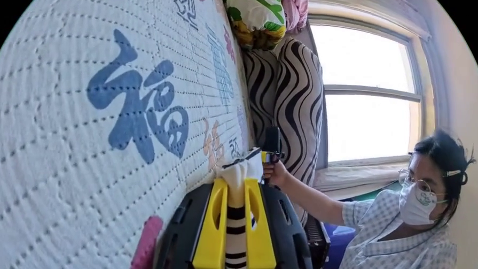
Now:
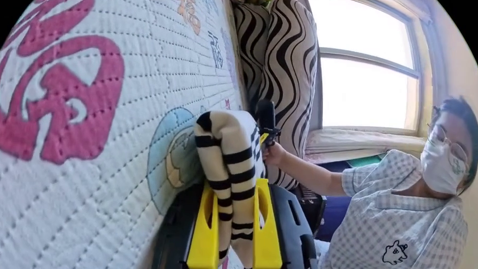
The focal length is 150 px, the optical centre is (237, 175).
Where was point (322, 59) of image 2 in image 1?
[327, 95]
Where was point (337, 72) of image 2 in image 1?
[342, 109]
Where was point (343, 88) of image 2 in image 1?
[347, 123]
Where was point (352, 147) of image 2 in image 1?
[356, 184]
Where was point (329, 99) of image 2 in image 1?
[334, 135]
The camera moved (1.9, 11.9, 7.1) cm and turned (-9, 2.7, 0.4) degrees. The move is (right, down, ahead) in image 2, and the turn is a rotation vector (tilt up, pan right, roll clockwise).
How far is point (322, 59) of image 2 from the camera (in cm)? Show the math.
In image 1: (327, 95)
Lens distortion: too large to triangulate
Depth by eye ≈ 92.0 cm
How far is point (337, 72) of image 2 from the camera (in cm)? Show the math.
In image 1: (342, 109)
Lens distortion: too large to triangulate
Depth by eye ≈ 95.6 cm
